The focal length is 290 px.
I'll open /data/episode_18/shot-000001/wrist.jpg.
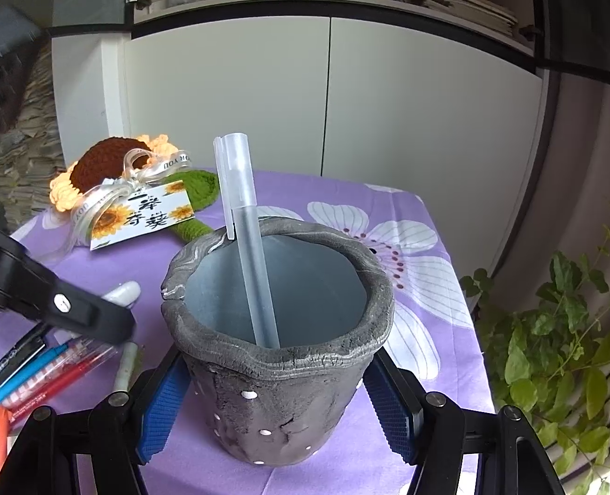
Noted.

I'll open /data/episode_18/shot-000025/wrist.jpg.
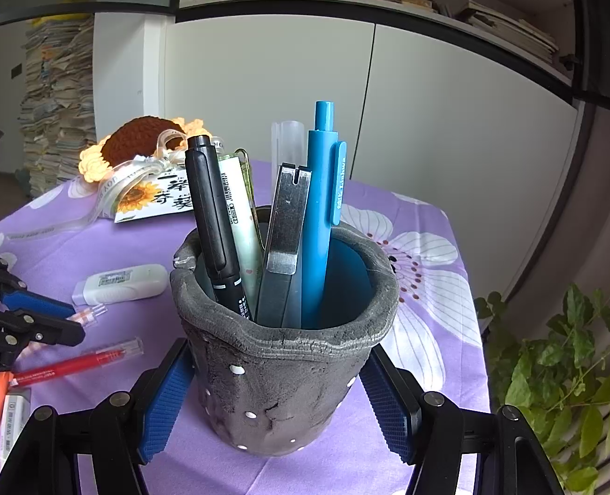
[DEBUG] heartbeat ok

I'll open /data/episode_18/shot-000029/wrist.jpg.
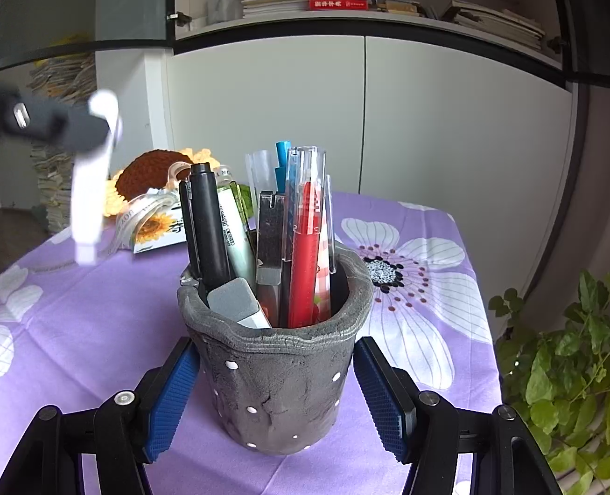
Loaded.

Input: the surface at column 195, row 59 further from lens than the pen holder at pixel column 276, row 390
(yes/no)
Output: Yes.
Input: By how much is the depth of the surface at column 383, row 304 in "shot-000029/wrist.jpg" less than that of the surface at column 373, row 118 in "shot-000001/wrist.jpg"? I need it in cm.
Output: 33.0 cm.
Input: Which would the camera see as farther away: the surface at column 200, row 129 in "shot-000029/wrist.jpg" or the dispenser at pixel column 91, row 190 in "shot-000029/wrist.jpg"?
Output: The surface at column 200, row 129 in "shot-000029/wrist.jpg".
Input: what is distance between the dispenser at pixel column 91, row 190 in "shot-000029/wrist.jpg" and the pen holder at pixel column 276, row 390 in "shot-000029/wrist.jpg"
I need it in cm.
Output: About 10.7 cm.
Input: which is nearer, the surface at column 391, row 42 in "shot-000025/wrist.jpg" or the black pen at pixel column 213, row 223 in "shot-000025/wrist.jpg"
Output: The black pen at pixel column 213, row 223 in "shot-000025/wrist.jpg".
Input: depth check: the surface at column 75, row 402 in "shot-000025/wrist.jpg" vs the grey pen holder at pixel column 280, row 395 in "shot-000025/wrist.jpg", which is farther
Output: The surface at column 75, row 402 in "shot-000025/wrist.jpg".
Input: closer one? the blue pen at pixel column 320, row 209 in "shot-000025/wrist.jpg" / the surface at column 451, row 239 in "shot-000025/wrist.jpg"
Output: The blue pen at pixel column 320, row 209 in "shot-000025/wrist.jpg".
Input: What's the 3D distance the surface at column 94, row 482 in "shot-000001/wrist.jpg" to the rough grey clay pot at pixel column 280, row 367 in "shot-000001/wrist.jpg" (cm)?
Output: About 13.8 cm.
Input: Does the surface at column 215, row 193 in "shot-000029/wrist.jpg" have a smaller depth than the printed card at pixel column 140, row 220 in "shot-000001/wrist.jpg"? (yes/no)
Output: Yes.
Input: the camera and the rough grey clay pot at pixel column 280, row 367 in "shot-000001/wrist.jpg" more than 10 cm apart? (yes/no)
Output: No.
